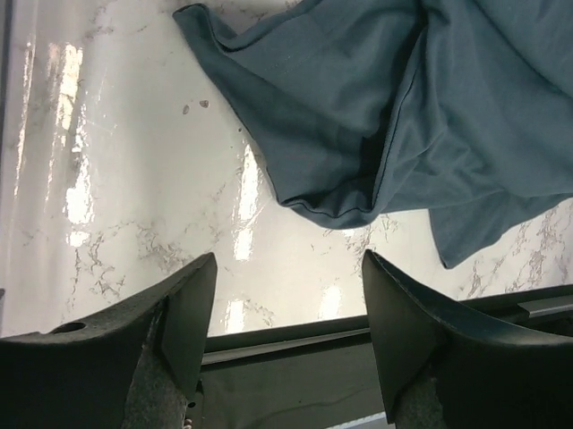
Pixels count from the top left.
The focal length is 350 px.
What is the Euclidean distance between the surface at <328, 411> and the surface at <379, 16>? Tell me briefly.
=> 37.5 centimetres or so.
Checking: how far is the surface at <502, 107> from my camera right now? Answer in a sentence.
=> It's 27.2 centimetres away.
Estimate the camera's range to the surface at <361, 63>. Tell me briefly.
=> Around 22.4 centimetres.
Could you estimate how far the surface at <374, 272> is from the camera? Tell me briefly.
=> Estimated at 12.6 centimetres.
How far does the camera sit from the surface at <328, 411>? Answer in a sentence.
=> It's 37.9 centimetres away.
